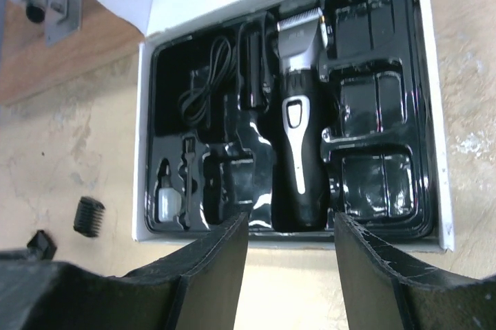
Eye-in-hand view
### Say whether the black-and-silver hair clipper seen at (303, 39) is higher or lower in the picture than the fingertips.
higher

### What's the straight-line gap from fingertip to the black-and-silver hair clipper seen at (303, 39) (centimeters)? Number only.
16.2

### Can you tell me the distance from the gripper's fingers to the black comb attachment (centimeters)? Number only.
38.1

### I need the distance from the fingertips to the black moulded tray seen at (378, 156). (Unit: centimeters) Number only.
9.1

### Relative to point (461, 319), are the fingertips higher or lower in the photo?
higher

